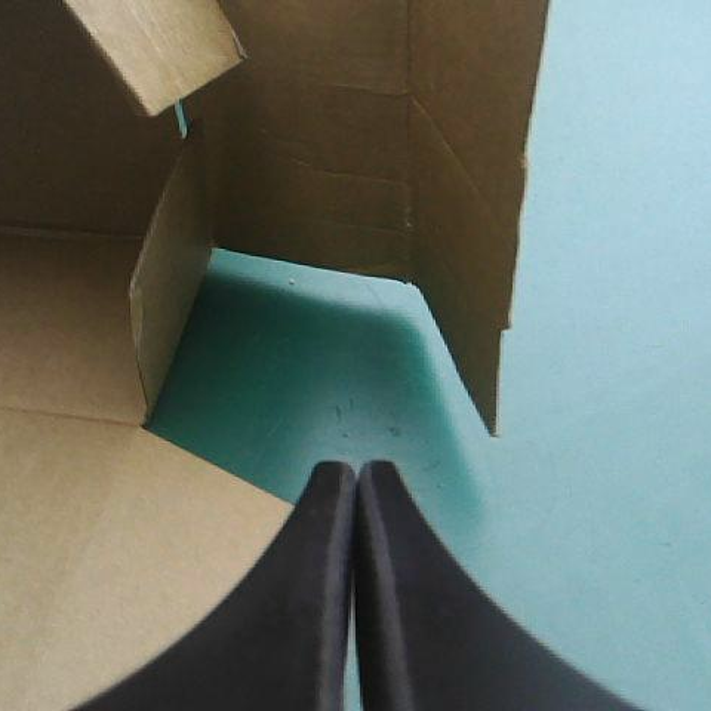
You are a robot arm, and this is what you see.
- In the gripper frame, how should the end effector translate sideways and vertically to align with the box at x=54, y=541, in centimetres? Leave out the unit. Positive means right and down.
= [-11.0, 10.0]
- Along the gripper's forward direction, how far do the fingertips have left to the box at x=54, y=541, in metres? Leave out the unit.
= 0.124
